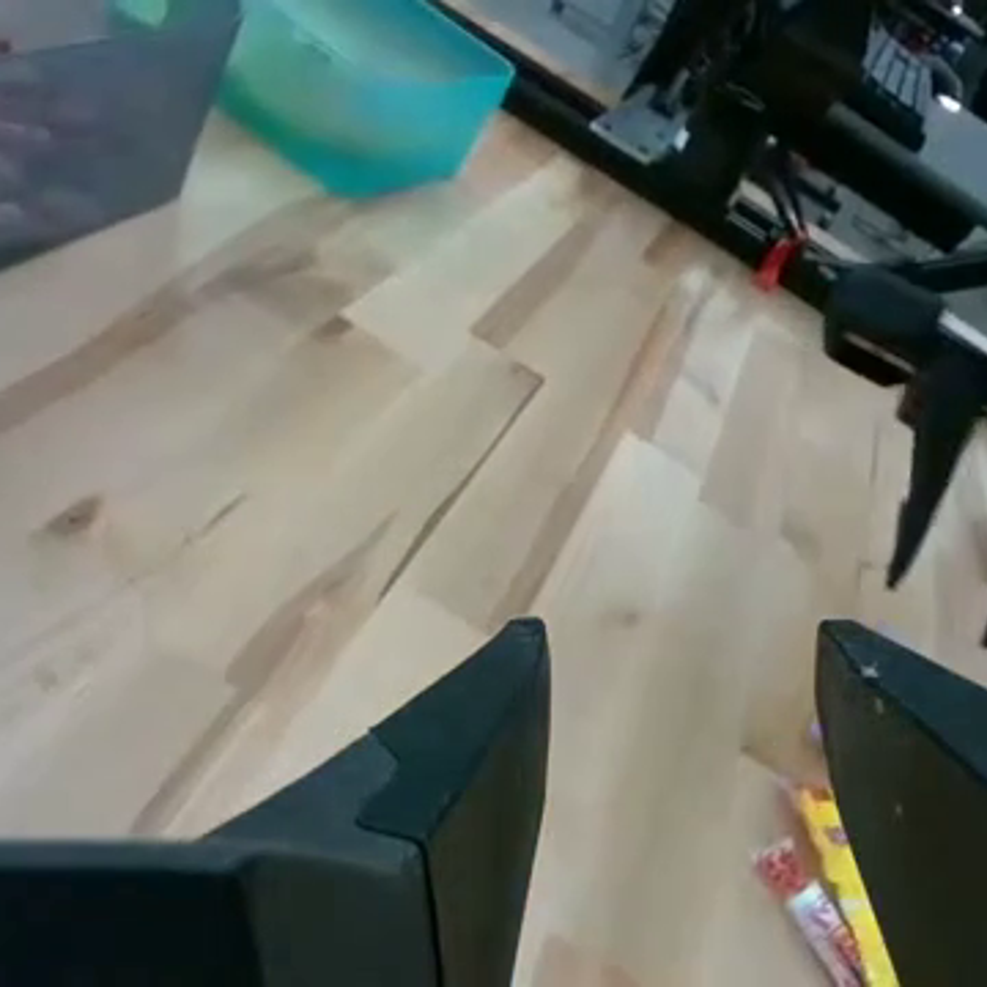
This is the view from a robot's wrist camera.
gripper-frame vertical shift to the yellow packet:
Down by 14.6 centimeters
forward distance from the jaw tips along the gripper's pointing direction to the yellow packet:
14.7 centimeters
the yellow packet horizontal side vs hand:
Right
